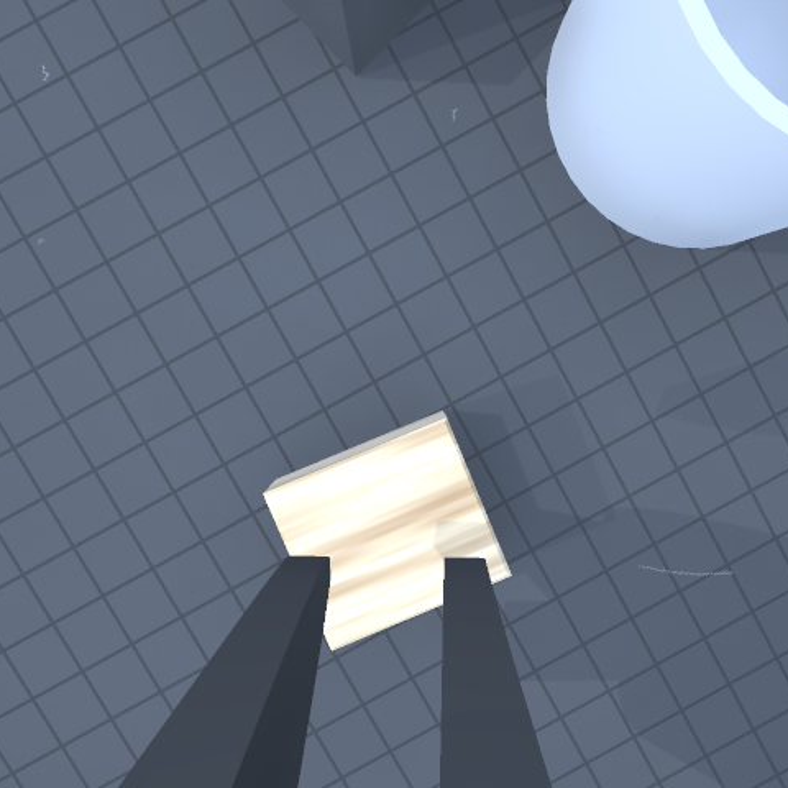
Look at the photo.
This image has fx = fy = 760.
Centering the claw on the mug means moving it 5.1 cm to the right and 6.6 cm up.
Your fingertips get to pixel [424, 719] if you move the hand 0.5 cm to the right, 6.7 cm down and 3.2 cm forward.
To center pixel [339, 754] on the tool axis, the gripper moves 1.6 cm to the left and 7.4 cm down.
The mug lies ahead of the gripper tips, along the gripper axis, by 1.0 cm.
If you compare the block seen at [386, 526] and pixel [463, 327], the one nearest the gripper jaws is the block seen at [386, 526].
